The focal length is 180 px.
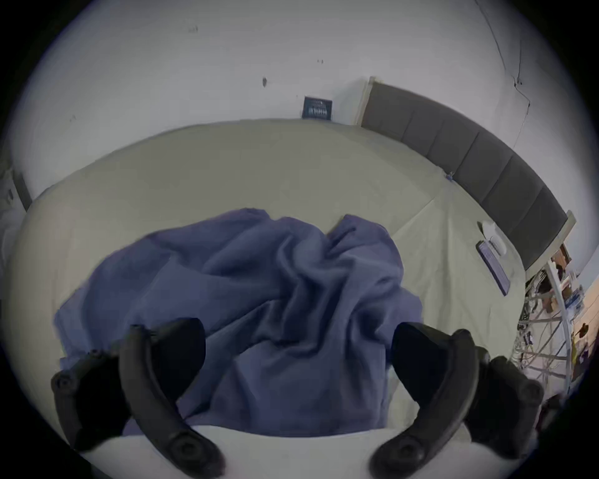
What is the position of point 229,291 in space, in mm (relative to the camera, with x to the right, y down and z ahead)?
(-65, 47, 149)

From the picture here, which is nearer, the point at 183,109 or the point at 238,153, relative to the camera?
the point at 238,153

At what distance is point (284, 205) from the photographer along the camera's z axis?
266 mm

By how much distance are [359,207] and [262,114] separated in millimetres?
750

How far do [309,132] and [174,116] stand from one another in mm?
606

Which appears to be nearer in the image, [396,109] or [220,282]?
[220,282]

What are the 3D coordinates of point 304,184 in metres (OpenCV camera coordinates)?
(0.009, -0.104, 0.318)

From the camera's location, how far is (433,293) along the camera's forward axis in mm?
202

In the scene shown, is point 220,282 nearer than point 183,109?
Yes

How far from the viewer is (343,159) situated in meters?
0.43

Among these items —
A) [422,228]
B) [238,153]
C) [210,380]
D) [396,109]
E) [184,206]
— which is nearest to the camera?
[210,380]

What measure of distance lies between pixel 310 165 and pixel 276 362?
373 mm

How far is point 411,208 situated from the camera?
33.3cm

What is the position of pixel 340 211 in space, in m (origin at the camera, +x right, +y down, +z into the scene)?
(0.066, -0.046, 0.278)

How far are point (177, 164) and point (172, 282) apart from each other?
32.9 centimetres

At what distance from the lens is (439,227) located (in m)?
0.31

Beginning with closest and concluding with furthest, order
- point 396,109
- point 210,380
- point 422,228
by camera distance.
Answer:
point 210,380 < point 422,228 < point 396,109

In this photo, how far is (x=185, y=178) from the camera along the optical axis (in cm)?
28.6

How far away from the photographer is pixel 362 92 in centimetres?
77.4

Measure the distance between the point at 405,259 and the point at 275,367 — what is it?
22.6 cm

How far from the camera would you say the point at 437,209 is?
35.7 cm

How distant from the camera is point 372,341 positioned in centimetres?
12.5

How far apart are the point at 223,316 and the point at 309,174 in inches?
12.04
